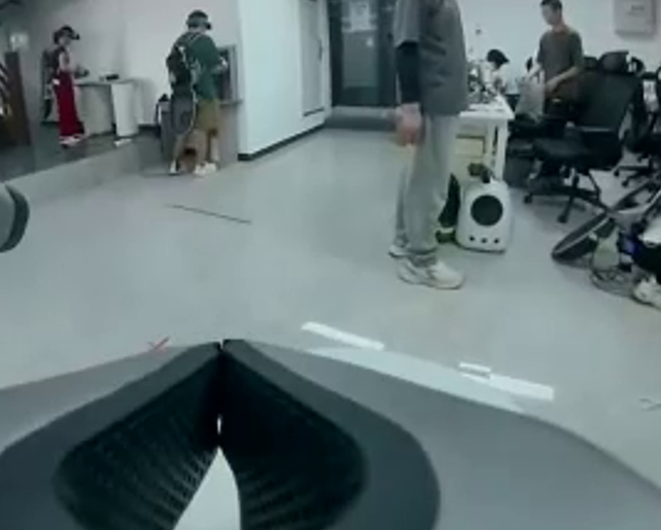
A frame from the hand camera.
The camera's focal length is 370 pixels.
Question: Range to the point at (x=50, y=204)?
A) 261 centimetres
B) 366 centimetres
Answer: A) 261 centimetres

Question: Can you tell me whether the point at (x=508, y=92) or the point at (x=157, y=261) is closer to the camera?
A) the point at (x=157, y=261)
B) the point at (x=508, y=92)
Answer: A) the point at (x=157, y=261)

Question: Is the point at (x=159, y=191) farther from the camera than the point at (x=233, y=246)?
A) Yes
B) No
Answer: A) Yes

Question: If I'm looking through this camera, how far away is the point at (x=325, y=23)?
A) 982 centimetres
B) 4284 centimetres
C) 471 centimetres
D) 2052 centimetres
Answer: C) 471 centimetres

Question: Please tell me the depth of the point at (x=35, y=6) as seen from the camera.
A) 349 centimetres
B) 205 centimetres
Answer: A) 349 centimetres

